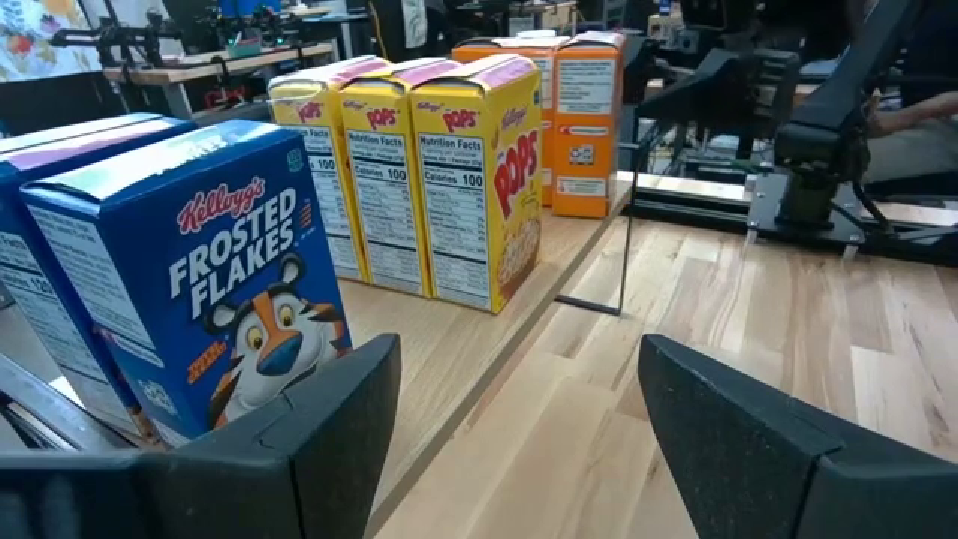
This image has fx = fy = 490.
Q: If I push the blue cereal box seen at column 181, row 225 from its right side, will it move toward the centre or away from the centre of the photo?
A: away from the centre
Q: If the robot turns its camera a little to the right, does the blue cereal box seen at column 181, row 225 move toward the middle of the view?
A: no
